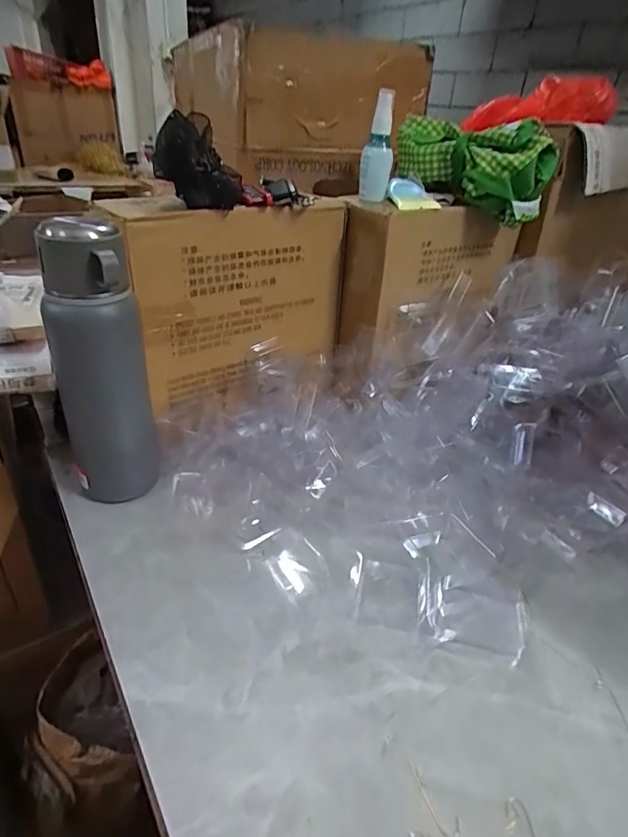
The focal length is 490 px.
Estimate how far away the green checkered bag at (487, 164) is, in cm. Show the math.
Edges: (396, 167), (557, 167)
Real size ~ 21.2 cm
Apparent size = 557 - 396 = 161 px
Distance = focal length * real size / apparent size = 490 * 21.2 / 161 = 64.5 cm
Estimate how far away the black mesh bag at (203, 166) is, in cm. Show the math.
Edges: (172, 110), (227, 210)
Real size ~ 12.1 cm
Apparent size = sqrt((227 - 172)**2 + (210 - 110)**2) = 114 px
Distance = focal length * real size / apparent size = 490 * 12.1 / 114 = 52.0 cm
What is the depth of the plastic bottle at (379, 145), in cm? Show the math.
Edges: (389, 89), (370, 202)
Real size ~ 14.4 cm
Apparent size = sqrt((389 - 370)**2 + (202 - 89)**2) = 115 px
Distance = focal length * real size / apparent size = 490 * 14.4 / 115 = 61.4 cm
